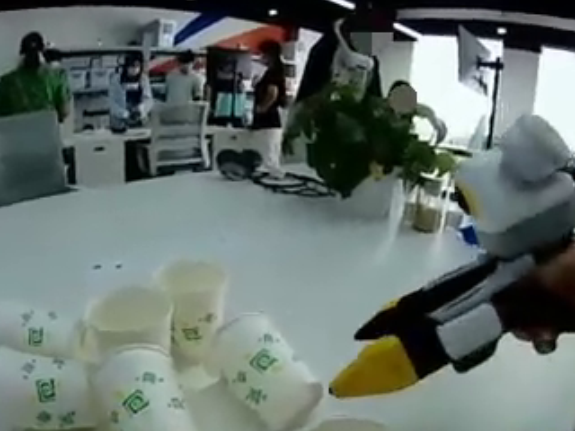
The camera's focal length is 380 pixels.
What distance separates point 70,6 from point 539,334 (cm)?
My estimate is 569.0 centimetres.
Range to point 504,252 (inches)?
Estimated at 7.6 inches.
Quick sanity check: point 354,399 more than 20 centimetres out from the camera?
Yes
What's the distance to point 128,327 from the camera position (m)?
The depth is 0.262 metres.
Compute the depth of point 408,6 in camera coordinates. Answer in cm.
I'd estimate 488.7 centimetres.
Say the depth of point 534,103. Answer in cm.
466.4 centimetres from the camera.
